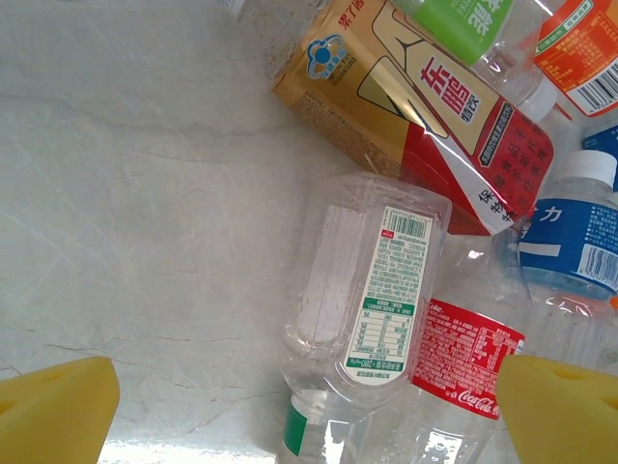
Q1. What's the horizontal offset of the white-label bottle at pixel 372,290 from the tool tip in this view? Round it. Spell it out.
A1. Three centimetres to the right

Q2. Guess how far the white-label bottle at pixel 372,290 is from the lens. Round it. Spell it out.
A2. Sixteen centimetres

